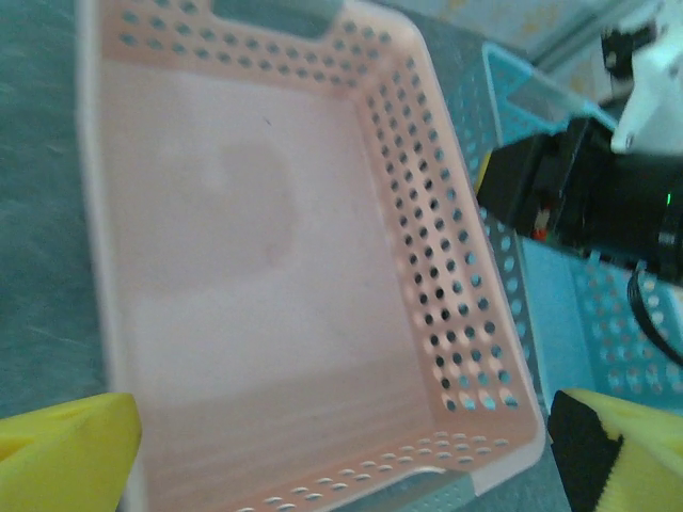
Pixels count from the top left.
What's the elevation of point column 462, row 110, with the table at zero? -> About 34 mm
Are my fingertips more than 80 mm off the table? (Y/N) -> Y
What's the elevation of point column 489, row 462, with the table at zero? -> About 80 mm
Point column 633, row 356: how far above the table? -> About 43 mm
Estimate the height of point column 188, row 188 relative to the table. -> About 0 mm
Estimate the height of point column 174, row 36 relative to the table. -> About 32 mm
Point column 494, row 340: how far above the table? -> About 71 mm
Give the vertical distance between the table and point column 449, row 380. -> About 25 mm
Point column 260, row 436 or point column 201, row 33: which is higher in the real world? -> Point column 201, row 33
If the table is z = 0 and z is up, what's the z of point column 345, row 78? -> About 24 mm
